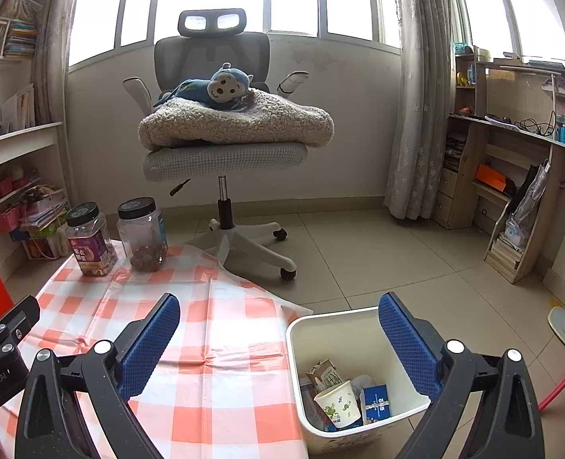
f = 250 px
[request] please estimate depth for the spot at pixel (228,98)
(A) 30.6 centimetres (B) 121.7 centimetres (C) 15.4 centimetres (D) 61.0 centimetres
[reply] D
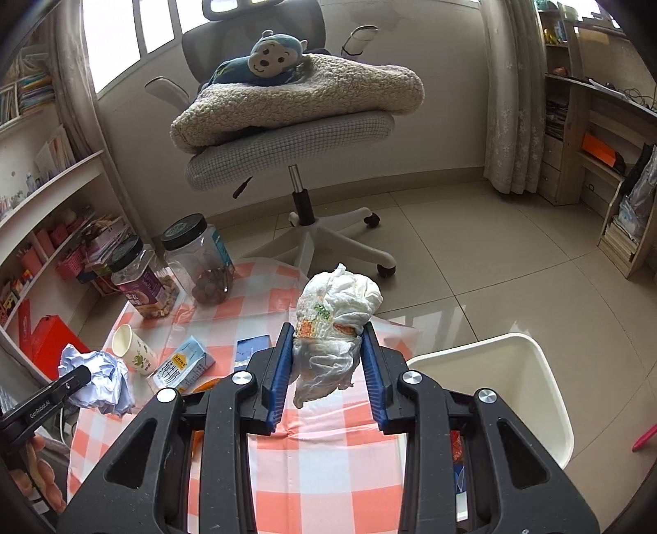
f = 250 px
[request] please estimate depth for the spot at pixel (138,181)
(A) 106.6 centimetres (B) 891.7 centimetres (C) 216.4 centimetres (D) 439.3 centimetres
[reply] A
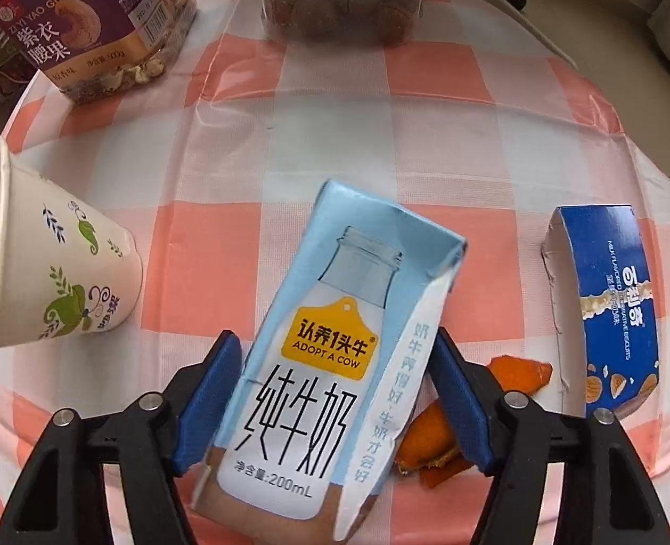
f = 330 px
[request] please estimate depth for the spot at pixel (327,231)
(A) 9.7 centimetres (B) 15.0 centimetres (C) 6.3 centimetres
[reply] A
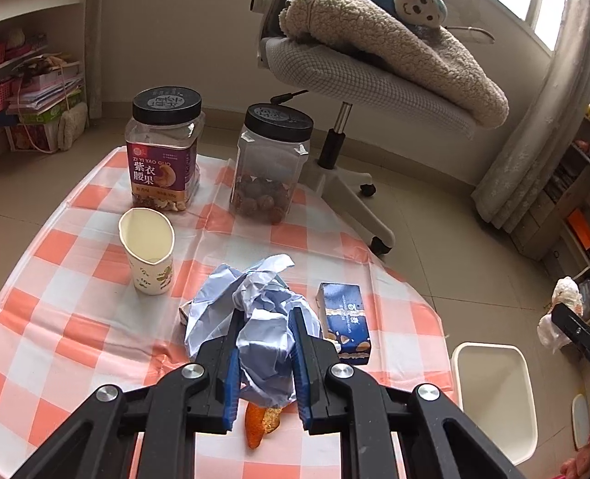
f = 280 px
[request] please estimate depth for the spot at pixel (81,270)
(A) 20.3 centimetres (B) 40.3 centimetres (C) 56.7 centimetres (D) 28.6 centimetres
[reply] D
